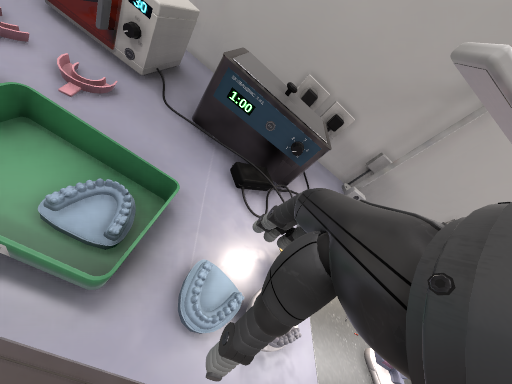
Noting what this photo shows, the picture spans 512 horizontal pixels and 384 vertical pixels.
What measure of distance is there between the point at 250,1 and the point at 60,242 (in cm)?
61.2

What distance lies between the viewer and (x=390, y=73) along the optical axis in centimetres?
51.5

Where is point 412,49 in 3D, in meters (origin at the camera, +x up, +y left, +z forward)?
(0.345, -0.379, 0.479)

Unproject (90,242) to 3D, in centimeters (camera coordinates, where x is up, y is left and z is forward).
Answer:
(-4.5, 14.7, 17.5)

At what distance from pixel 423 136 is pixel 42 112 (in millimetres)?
827

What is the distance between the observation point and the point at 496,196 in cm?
66.7

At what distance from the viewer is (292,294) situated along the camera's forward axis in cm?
7.3

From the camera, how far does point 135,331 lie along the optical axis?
0.560ft

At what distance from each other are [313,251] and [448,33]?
0.68 meters

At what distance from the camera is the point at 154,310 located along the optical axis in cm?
18.7

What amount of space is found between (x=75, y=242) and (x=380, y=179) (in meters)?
0.81

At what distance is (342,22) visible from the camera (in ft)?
1.55

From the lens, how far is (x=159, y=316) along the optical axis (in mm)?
186

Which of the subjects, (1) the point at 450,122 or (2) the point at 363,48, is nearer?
(2) the point at 363,48

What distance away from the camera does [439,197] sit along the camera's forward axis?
70.8 centimetres

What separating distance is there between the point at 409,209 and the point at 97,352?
941mm

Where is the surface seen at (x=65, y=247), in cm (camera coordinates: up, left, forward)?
(-4.8, 16.5, 17.1)

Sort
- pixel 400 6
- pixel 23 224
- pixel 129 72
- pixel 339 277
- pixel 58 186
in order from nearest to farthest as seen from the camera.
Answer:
pixel 339 277
pixel 23 224
pixel 58 186
pixel 129 72
pixel 400 6

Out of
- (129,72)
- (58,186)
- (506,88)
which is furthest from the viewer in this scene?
(129,72)

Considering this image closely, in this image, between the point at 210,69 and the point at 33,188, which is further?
the point at 210,69

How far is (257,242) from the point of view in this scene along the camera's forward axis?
1.029ft

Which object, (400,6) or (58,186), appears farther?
(400,6)

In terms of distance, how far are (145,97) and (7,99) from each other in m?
0.18
